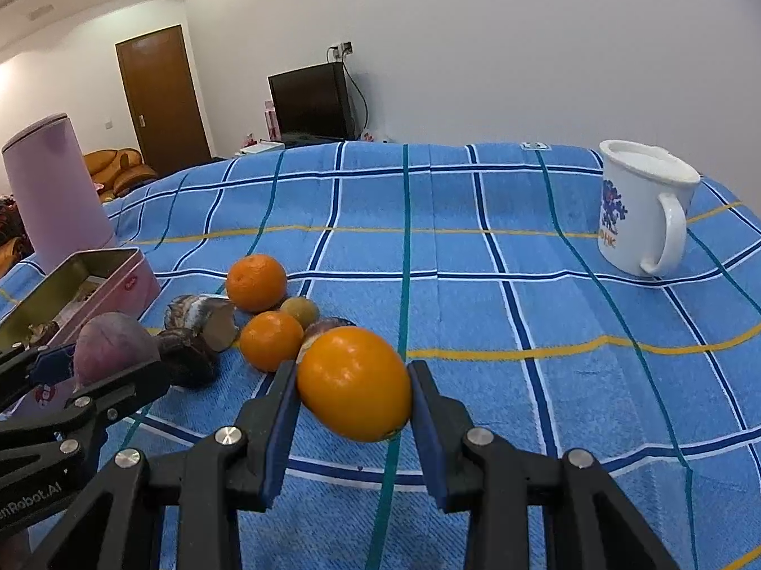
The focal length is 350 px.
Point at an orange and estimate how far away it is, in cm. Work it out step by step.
Position in the image: (351, 377)
Edges: (320, 421), (393, 349)
Apparent size = sqrt((393 - 320)^2 + (421 - 349)^2) = 103 px
True size ≈ 3.2 cm
Depth = focal length * true size / apparent size = 350 * 3.2 / 103 = 10.9 cm
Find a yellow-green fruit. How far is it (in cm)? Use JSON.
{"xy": [298, 306], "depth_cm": 22.1}
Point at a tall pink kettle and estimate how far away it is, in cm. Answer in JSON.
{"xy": [60, 207], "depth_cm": 34.0}
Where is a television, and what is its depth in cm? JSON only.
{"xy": [310, 98], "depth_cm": 180.7}
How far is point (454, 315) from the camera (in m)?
0.22
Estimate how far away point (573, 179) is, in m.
0.30
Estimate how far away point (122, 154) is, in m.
3.04
